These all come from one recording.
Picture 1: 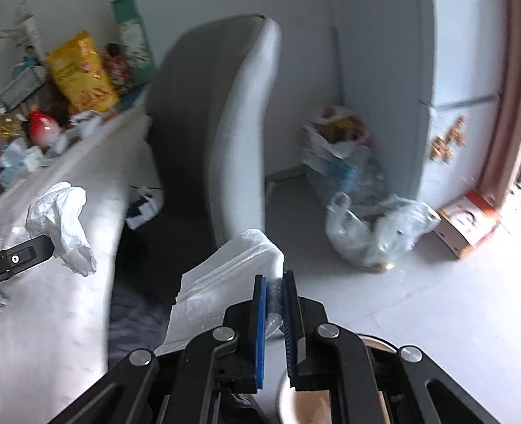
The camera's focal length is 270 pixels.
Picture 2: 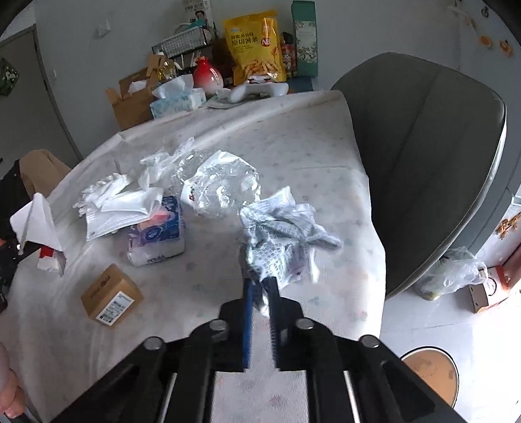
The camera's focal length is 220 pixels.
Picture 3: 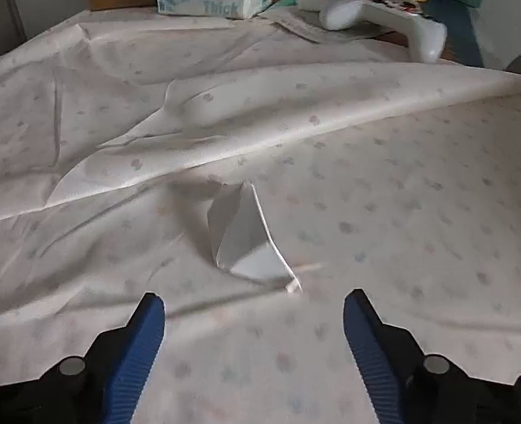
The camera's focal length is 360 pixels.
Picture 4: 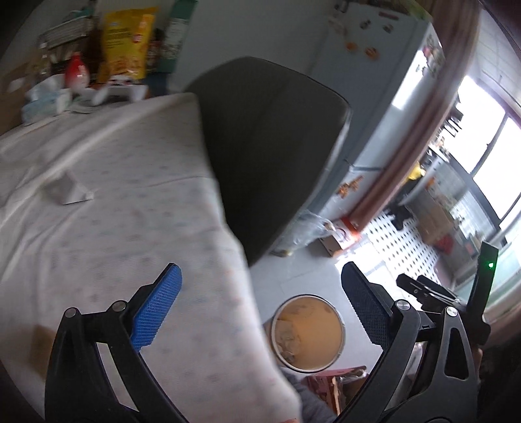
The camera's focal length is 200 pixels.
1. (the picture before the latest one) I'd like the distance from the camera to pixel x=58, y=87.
12.3 inches
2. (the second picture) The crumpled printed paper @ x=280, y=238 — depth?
4.9 inches
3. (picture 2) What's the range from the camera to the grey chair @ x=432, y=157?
10.8 inches
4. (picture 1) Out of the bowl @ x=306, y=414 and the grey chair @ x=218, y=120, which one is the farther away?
The bowl
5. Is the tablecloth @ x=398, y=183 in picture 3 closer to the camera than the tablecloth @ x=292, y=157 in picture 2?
Yes
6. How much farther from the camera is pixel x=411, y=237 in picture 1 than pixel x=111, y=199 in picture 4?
24.2 inches
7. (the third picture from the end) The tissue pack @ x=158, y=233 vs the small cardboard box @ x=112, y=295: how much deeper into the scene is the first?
2.2 inches
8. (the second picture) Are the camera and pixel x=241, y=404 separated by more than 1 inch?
Yes
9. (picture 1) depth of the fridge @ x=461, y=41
18.7 inches
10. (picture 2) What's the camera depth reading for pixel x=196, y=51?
26.1 inches
